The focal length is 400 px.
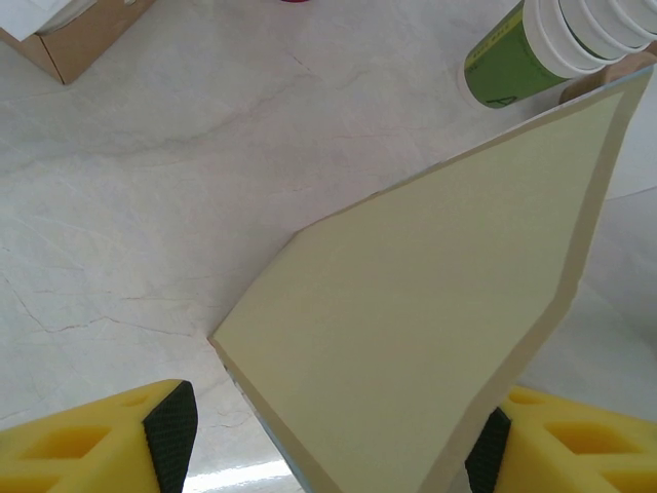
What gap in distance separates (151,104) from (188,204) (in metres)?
0.082

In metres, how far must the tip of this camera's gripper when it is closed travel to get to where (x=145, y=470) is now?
0.040

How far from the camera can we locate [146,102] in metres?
0.303

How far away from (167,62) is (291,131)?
10.9 cm

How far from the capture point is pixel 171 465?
80mm

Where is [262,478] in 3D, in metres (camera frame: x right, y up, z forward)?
(-0.046, -0.175, 0.305)

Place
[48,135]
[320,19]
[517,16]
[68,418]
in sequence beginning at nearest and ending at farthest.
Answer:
1. [68,418]
2. [48,135]
3. [517,16]
4. [320,19]

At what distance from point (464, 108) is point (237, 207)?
255 mm

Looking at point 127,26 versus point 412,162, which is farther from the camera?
point 412,162

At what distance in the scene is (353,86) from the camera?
1.203 ft

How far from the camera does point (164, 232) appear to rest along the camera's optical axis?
0.299 m

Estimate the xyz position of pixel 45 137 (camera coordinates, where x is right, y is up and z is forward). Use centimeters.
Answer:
(-19.3, 7.7, 27.8)

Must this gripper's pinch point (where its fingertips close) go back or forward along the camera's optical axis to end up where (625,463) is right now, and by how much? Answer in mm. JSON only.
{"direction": "back", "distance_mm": 36}

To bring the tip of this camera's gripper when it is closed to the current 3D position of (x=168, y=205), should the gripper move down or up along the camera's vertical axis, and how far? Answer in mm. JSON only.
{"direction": "up", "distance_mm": 67}

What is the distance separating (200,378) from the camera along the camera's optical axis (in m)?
0.297

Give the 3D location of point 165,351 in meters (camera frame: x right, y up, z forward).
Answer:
(-0.114, -0.075, 0.291)

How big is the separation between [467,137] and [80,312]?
37.4 cm

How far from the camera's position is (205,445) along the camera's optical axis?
0.294 metres

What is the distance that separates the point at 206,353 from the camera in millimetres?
300

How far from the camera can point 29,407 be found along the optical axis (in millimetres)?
259

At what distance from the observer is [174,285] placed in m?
0.297

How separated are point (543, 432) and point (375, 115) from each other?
343 millimetres

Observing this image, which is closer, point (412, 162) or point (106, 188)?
point (106, 188)

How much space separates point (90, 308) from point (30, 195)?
0.087 m

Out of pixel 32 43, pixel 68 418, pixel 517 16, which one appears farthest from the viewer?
pixel 517 16

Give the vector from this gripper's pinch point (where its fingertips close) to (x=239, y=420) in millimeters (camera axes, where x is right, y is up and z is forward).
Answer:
(-64, -95, 211)
